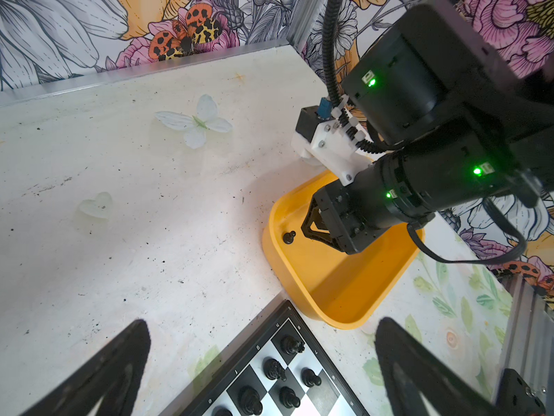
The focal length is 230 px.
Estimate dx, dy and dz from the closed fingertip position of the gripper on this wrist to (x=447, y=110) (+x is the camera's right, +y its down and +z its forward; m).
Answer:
(0.108, -0.103, 0.049)

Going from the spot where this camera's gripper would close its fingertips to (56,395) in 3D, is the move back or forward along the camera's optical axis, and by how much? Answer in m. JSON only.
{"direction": "back", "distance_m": 0.036}

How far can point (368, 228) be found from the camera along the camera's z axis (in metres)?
0.231

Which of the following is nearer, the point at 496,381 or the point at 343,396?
the point at 343,396

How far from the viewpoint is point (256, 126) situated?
41.9cm

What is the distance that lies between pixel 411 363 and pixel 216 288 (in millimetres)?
243

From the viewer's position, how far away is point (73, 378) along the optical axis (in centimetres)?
6.4

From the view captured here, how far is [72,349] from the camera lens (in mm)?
216

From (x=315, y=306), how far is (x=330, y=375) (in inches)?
3.61

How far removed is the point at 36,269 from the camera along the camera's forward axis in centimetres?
22.7

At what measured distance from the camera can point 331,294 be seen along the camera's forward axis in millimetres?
339

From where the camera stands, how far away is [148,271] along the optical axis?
26.5 centimetres

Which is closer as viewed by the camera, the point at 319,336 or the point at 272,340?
the point at 272,340

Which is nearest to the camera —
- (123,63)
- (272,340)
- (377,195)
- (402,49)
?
(402,49)

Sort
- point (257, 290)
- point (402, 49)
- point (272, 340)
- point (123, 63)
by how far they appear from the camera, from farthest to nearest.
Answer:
point (123, 63), point (257, 290), point (272, 340), point (402, 49)

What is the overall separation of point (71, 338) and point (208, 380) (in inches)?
5.49

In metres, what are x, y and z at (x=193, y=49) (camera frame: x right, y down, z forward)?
(-0.169, -0.297, 0.451)

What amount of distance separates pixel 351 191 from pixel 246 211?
16.6 centimetres

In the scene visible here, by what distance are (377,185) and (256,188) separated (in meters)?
0.202

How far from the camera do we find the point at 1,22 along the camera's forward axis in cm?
24.7

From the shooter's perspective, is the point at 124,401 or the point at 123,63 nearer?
the point at 124,401

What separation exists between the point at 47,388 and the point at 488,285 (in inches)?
26.52

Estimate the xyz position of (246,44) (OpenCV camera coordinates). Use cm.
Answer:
(-7.1, -35.3, 52.7)

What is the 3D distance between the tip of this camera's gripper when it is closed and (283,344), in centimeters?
20.2

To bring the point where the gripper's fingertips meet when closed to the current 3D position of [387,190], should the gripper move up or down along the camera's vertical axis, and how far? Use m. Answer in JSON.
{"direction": "up", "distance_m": 0.061}

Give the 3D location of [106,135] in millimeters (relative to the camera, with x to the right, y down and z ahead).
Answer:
(-236, -95, 308)

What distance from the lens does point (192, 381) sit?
24.3 centimetres
